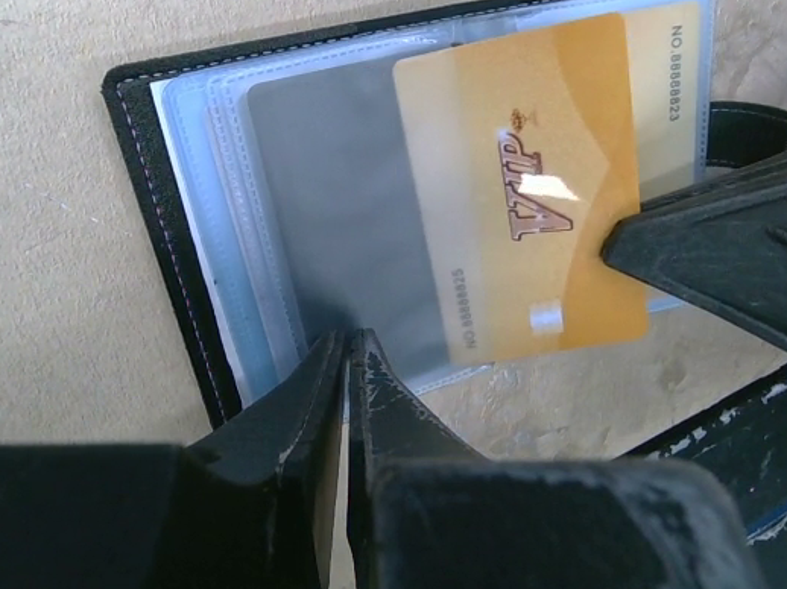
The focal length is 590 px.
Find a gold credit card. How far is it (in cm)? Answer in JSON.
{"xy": [518, 128], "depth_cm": 14.3}
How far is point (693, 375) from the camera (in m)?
0.225
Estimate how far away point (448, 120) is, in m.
0.142
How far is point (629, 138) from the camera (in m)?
0.143
